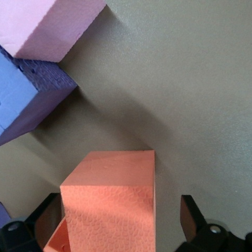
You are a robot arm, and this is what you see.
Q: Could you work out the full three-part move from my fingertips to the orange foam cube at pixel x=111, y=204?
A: 0.4 centimeters to the left, 1.7 centimeters up and 3.4 centimeters back.
